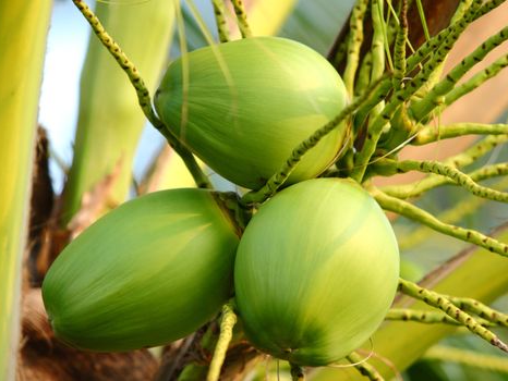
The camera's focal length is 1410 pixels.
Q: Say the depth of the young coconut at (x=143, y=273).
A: 146.8cm
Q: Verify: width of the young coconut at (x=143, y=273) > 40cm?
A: no
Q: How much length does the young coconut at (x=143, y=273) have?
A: 22.0cm
